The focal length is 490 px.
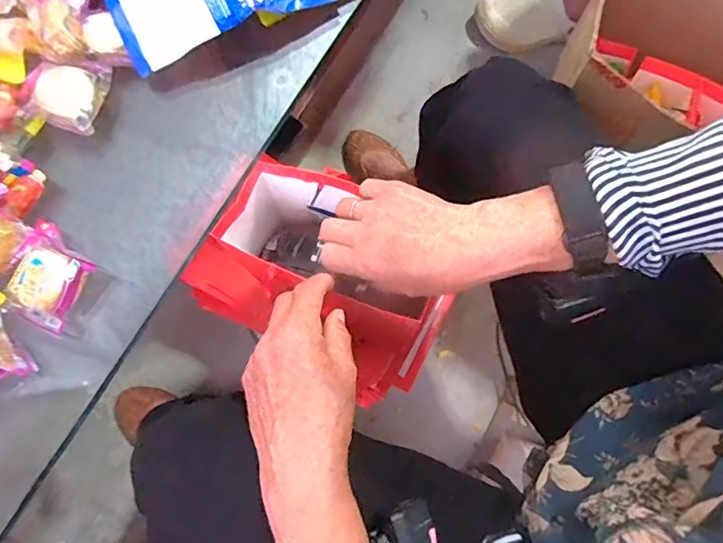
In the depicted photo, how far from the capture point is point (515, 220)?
0.33 m

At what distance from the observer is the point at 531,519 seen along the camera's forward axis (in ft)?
1.19

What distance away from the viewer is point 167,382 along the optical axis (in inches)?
30.85

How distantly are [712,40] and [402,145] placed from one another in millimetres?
502

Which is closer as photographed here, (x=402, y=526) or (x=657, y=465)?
(x=402, y=526)

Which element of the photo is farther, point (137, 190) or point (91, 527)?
point (91, 527)

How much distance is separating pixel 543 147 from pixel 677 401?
0.734 ft

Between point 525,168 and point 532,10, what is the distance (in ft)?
2.07

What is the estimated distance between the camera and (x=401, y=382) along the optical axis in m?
0.69

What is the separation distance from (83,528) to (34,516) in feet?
0.24

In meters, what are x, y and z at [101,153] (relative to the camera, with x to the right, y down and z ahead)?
(-0.219, -0.099, 0.414)

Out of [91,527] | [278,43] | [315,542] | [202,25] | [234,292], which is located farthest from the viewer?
[91,527]

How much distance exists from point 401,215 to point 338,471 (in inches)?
7.05

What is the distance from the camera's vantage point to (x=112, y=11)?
39.2 cm

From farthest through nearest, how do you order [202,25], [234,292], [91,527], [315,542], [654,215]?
[91,527] → [234,292] → [202,25] → [654,215] → [315,542]

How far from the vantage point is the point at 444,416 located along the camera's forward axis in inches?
31.45

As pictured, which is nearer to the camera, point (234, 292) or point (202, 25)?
point (202, 25)

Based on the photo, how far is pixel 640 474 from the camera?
0.34 m

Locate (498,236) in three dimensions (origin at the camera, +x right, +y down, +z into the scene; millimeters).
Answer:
(93, -24, 335)

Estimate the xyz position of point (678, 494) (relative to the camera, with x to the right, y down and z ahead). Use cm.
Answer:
(20.0, 14.1, 31.0)

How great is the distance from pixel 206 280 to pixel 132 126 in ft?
0.92

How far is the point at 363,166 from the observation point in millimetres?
849

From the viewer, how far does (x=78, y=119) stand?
373 mm
